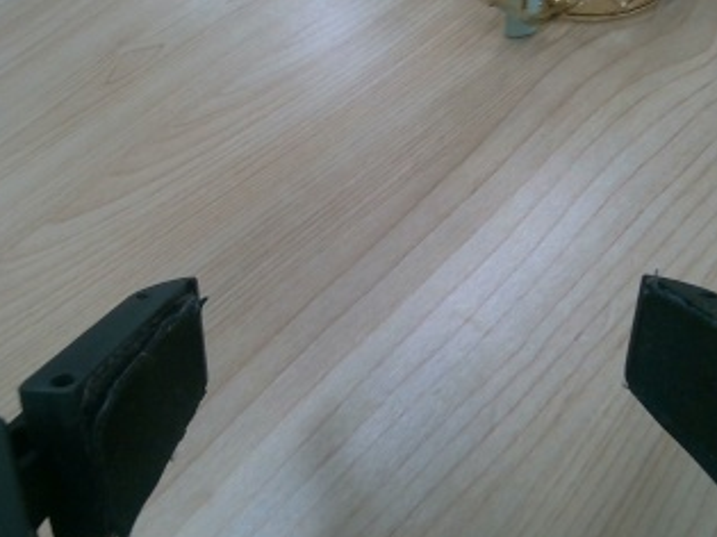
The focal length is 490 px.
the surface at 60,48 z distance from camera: 24 cm.
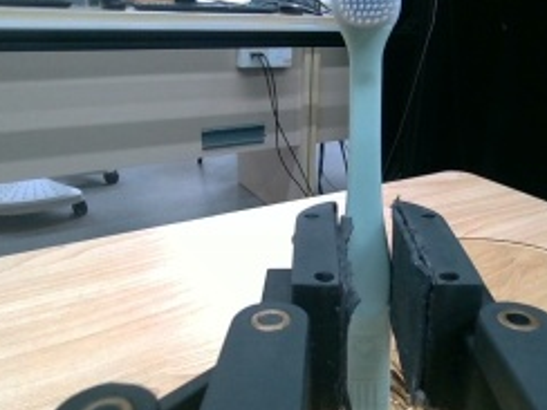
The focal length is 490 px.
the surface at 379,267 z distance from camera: 10 cm.
